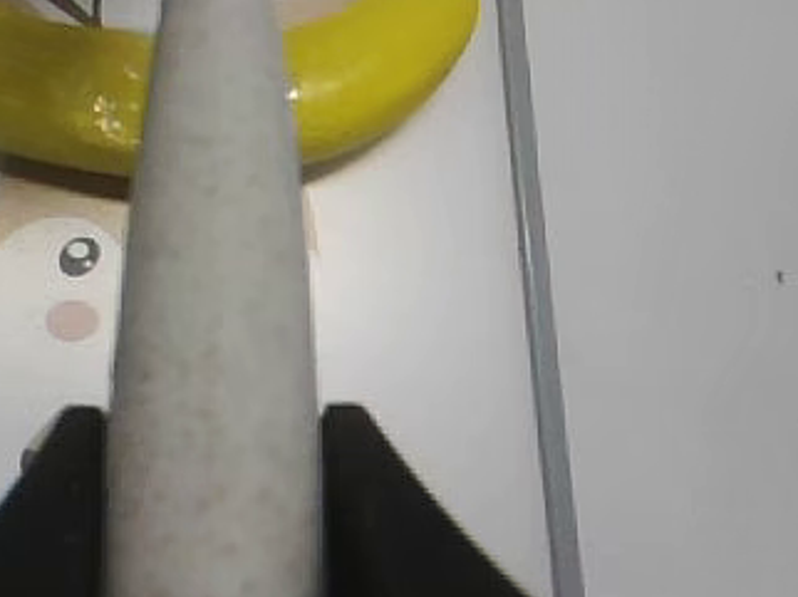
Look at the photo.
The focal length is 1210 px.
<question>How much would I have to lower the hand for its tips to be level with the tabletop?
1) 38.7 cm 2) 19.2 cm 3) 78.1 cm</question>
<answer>2</answer>
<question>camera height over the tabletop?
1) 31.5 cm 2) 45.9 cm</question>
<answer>1</answer>
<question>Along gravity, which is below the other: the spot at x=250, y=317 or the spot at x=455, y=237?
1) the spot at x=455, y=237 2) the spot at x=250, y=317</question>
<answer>1</answer>
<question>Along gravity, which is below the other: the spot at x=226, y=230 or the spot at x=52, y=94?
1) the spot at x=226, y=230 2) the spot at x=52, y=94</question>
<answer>2</answer>
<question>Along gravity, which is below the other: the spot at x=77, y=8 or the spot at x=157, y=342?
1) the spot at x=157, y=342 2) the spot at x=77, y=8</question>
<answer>2</answer>
